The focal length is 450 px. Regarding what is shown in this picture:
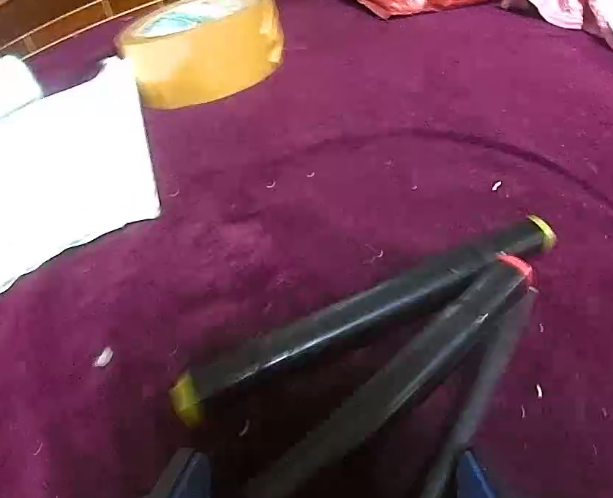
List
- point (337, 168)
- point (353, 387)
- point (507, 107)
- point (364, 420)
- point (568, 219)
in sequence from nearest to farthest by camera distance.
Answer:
point (364, 420) < point (353, 387) < point (568, 219) < point (337, 168) < point (507, 107)

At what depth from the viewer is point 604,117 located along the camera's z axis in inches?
8.94

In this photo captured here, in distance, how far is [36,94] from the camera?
0.324 m

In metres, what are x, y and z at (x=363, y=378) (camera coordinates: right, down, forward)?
(0.018, 0.040, 0.136)

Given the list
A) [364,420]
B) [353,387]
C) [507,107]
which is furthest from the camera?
[507,107]

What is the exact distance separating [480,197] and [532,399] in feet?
0.309

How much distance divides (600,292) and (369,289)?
0.302 feet

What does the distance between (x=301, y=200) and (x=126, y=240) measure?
82mm

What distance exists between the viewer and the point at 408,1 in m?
0.341

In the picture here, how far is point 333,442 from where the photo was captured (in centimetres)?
11.2

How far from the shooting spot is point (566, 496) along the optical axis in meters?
0.101

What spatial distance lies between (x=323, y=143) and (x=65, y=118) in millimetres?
180

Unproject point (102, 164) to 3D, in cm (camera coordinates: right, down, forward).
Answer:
(-11.0, -5.0, 22.5)

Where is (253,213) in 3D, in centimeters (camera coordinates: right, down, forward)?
(-2.3, -1.6, 19.5)

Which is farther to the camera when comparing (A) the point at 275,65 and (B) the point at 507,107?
(A) the point at 275,65

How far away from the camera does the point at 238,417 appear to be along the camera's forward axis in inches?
5.23

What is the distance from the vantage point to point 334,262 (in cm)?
17.0

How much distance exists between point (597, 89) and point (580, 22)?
14.0 cm

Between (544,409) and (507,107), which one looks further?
(507,107)

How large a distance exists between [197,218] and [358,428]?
0.123 metres

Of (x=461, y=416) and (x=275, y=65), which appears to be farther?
(x=275, y=65)

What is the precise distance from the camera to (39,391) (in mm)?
148

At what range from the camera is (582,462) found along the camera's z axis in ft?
0.350
